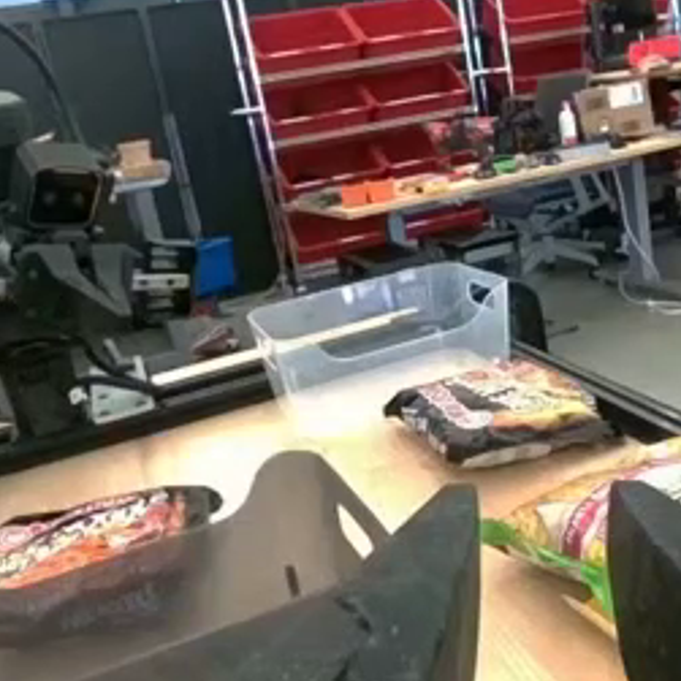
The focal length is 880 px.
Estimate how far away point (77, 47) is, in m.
4.020
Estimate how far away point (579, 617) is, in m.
0.403
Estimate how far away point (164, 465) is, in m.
0.671
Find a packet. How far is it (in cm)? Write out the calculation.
Pixel: (500, 413)
Edge pixels: (420, 436), (588, 390)
Apparent size = √((588 - 420)² + (436 - 390)²) = 174 px
Physical size ≈ 11.4 cm
Depth = focal length × physical size / apparent size = 880 × 11.4 / 174 = 57.7 cm
